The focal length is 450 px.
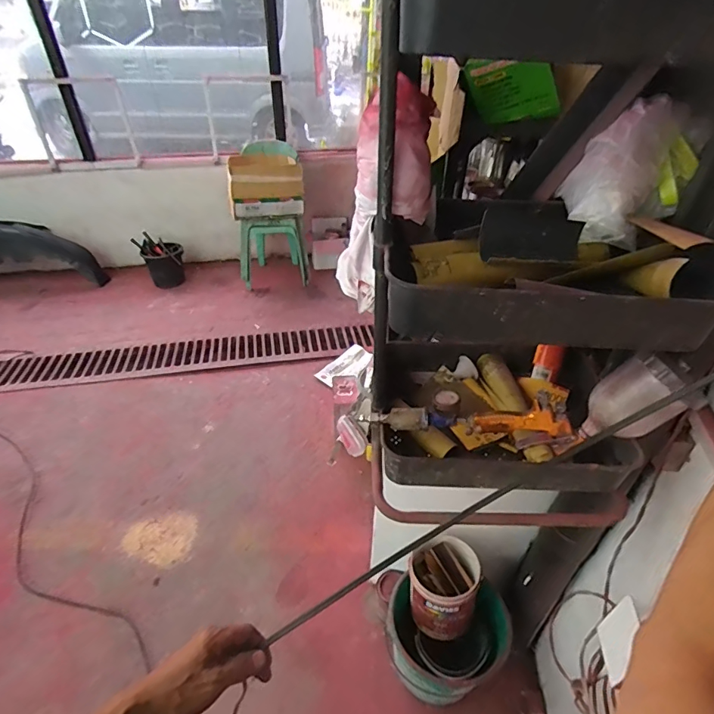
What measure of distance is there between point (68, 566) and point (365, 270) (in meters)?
1.54

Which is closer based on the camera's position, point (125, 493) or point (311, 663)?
point (311, 663)

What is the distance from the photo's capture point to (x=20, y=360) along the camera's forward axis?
2293 mm

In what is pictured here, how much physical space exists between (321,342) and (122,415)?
1020mm

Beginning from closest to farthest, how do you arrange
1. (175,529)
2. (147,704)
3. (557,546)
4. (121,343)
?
1. (147,704)
2. (557,546)
3. (175,529)
4. (121,343)

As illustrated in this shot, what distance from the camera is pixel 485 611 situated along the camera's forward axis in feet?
3.83

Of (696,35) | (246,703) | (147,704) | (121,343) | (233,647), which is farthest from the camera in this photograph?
(121,343)

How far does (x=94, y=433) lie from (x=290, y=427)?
797mm

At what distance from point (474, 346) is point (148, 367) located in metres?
1.81

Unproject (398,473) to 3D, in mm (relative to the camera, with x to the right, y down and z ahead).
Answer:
(63, 178, 696)

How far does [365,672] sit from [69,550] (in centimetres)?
109.0

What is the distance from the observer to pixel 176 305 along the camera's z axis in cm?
266.3

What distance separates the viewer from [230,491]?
179.0cm

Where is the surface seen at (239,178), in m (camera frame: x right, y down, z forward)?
(-0.649, -0.988, 2.507)

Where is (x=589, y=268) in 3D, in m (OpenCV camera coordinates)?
(0.292, -0.112, 0.571)

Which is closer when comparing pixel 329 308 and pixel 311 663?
pixel 311 663

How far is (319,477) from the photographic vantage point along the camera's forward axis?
179.5cm

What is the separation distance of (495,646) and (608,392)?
848 millimetres

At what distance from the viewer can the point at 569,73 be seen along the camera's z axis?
0.76m

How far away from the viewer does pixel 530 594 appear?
117.6cm

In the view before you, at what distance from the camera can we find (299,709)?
1290mm

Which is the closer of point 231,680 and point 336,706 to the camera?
point 231,680

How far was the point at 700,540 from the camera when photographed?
0.30 meters
